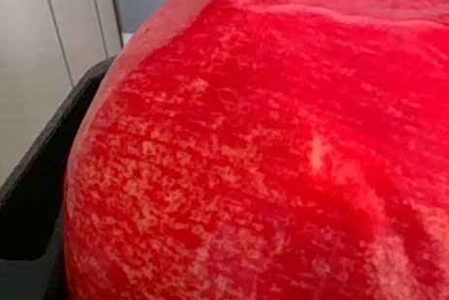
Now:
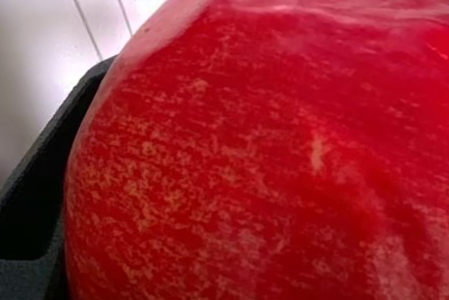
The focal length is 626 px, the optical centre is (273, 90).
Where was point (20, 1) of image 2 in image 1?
[8, 43]
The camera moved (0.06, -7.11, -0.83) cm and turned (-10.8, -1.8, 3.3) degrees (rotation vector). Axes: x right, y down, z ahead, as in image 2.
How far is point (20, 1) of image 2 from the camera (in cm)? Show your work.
Same point in image 1: (8, 43)
Lens distortion: small
Corrected for the turn = (8, 43) rotated by (10.8, 1.8, -3.3) degrees = (18, -62)
Shift in y = -62 - 1 = -63 px
Pixels from centre = -62 - 90 = -152 px
Depth = (focal length * move down - pixels from centre * move ahead) / shift = (626 * (-7.11) - (-152) * (-0.83)) / (-63) = (-4450.86 - 126.16) / (-63) = -4577.02 / (-63) = 72.7 cm
